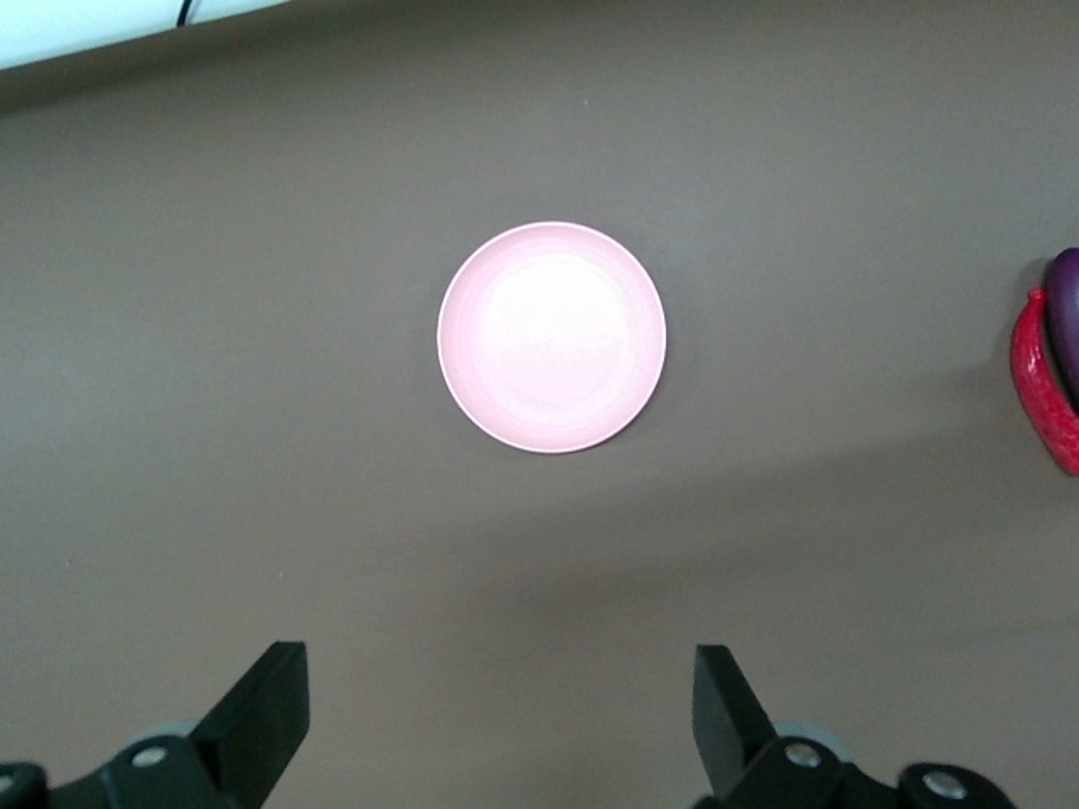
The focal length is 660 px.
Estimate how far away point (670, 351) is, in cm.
57.5
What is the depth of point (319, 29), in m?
0.585
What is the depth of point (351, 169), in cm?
59.1
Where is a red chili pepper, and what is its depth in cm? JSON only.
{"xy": [1047, 405], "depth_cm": 53.2}
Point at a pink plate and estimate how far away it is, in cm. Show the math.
Pixel: (552, 327)
Opposite edges: (552, 223), (552, 452)
Apparent size = 452 - 223 = 229 px
Real size ~ 19.7 cm
Depth = focal length * real size / apparent size = 660 * 19.7 / 229 = 56.8 cm
